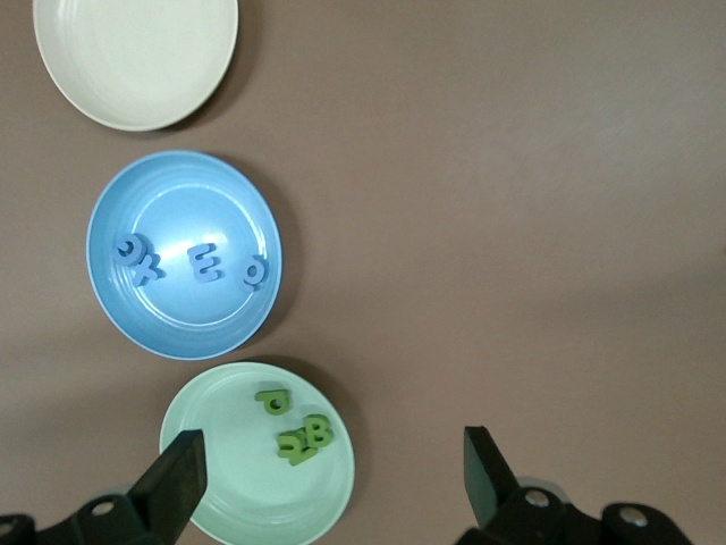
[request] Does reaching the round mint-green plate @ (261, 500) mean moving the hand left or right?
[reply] left
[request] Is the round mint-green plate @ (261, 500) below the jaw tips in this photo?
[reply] yes
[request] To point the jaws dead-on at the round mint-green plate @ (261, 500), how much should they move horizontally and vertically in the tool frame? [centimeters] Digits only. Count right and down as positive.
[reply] (-9.5, 20.9)
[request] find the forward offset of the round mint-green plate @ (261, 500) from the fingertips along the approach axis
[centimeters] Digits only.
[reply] 27.0
